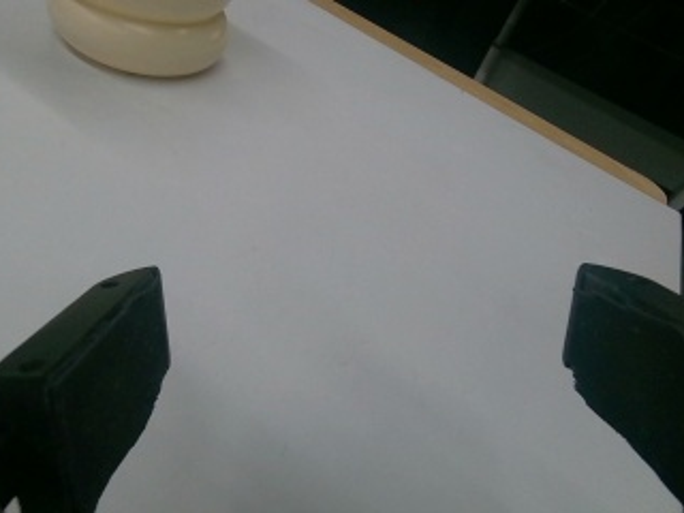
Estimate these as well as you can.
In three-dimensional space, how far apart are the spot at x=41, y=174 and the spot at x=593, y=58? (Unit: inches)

70.0 in

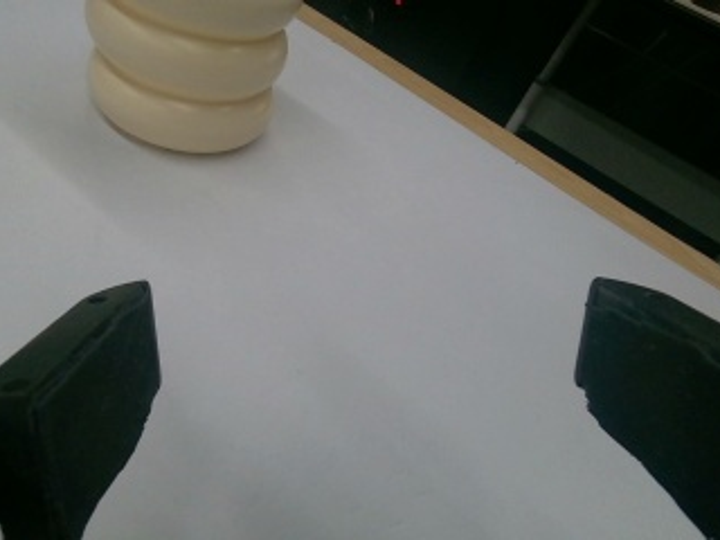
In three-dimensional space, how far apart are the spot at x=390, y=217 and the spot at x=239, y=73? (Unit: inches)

4.6 in

